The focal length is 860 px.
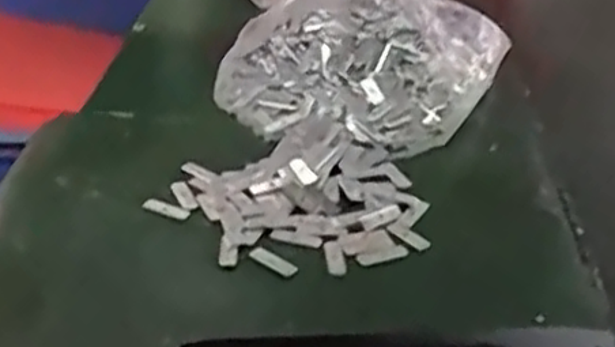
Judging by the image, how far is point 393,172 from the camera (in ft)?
1.528

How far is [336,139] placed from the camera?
1.594 feet

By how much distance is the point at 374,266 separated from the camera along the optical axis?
0.403 meters

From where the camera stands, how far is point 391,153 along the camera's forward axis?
19.09 inches

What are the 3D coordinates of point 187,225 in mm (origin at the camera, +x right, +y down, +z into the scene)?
(-60, 26, 427)

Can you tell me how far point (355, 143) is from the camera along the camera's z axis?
48.5 cm

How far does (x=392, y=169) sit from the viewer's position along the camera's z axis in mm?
467

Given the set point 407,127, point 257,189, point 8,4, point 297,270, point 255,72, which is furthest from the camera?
point 8,4

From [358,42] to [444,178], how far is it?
0.127 meters

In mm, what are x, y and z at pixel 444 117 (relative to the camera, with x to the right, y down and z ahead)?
(81, -33, 507)

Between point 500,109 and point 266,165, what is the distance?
0.167 metres

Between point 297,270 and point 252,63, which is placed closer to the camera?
point 297,270

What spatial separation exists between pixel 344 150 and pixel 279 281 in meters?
0.111

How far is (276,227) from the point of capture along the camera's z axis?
423mm

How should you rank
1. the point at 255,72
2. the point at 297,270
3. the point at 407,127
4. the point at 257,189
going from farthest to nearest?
the point at 255,72
the point at 407,127
the point at 257,189
the point at 297,270

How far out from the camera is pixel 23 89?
41.23 inches

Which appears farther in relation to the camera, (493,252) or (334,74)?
(334,74)

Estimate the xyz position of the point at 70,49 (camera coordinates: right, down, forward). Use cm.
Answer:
(-29.4, -15.3, 106.7)

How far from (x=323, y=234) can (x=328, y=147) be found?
75mm

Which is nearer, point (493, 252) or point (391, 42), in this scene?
point (493, 252)

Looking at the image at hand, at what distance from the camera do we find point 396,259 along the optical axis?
409 millimetres

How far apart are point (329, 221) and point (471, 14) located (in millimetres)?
221
